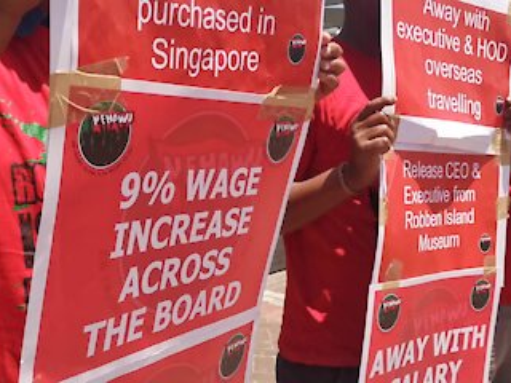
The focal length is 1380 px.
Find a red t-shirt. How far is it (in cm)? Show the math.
Location: (331, 236)
Endpoints: (318, 364), (350, 48)
Apparent size = √((350 − 318)² + (364 − 48)²) = 318 px
True size ≈ 52.2 cm
Distance from the camera = focal length × true size / apparent size = 1380 × 52.2 / 318 = 226.5 cm
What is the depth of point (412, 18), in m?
2.220
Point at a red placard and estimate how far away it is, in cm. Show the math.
Location: (438, 214)
Endpoints: (395, 280), (476, 155)
Apparent size = √((476 − 395)² + (280 − 155)²) = 149 px
True size ≈ 24.8 cm
Distance from the camera = focal length × true size / apparent size = 1380 × 24.8 / 149 = 229.7 cm
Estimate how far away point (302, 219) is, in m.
2.208
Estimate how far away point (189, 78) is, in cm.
177.7
